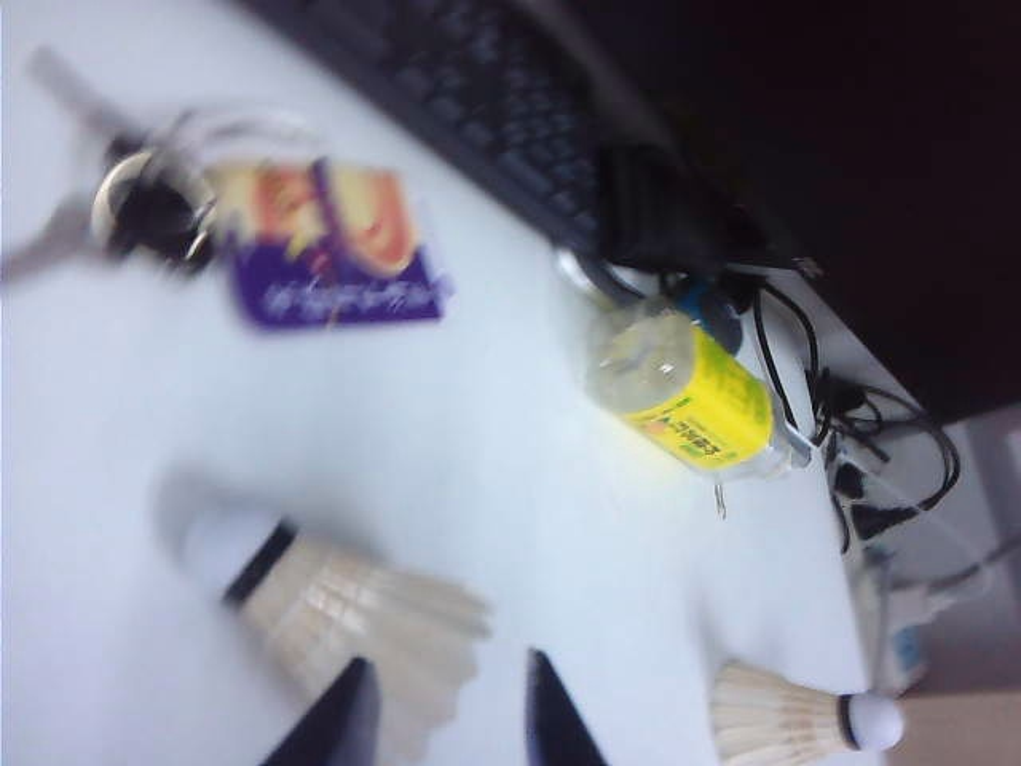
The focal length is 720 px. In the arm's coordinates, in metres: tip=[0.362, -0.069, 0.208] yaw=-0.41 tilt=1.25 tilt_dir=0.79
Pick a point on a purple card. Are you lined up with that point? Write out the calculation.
Purple card: pixel (326, 254)
Spot straight below the gripper: (53, 744)
Error right in the image ≈ 0.032 m
Error up in the image ≈ 0.171 m
Image right, in the arm's axes = (cos(yaw), sin(yaw)) = (cos(-0.41), sin(-0.41)) = (0.917, -0.399)
Image up, in the arm's axes = (-sin(yaw), cos(yaw)) = (0.399, 0.917)
Move = error right · image right + error up · image up = 0.032 · (0.917, -0.399) + 0.171 · (0.399, 0.917) = (0.098, 0.144) m
Target = tip + move = (0.362, -0.069) + (0.098, 0.144) = (0.460, 0.075) m
Length of the move = √(0.098² + 0.144²) = 0.174 m
Lined up (within 0.02 m)? 0.174 ≥ 0.02, so no
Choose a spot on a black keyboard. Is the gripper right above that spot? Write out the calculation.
Black keyboard: pixel (465, 96)
Spot straight below the gripper: (53, 744)
Error right in the image ≈ 0.068 m
Error up in the image ≈ 0.279 m
Image right, in the arm's axes = (cos(yaw), sin(yaw)) = (cos(-0.41), sin(-0.41)) = (0.917, -0.399)
Image up, in the arm's axes = (-sin(yaw), cos(yaw)) = (0.399, 0.917)
Move = error right · image right + error up · image up = 0.068 · (0.917, -0.399) + 0.279 · (0.399, 0.917) = (0.174, 0.229) m
Target = tip + move = (0.362, -0.069) + (0.174, 0.229) = (0.536, 0.160) m
Length of the move = √(0.174² + 0.229²) = 0.288 m
Lined up (within 0.02 m)? 0.288 ≥ 0.02, so no
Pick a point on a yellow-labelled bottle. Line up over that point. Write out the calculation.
Yellow-labelled bottle: pixel (694, 393)
Spot straight below the gripper: (53, 744)
Error right in the image ≈ 0.225 m
Error up in the image ≈ 0.183 m
Image right, in the arm's axes = (cos(yaw), sin(yaw)) = (cos(-0.41), sin(-0.41)) = (0.917, -0.399)
Image up, in the arm's axes = (-sin(yaw), cos(yaw)) = (0.399, 0.917)
Move = error right · image right + error up · image up = 0.225 · (0.917, -0.399) + 0.183 · (0.399, 0.917) = (0.279, 0.078) m
Target = tip + move = (0.362, -0.069) + (0.279, 0.078) = (0.641, 0.009) m
Length of the move = √(0.279² + 0.078²) = 0.290 m
Lined up before moving (within 0.02 m)? 0.290 ≥ 0.02, so no
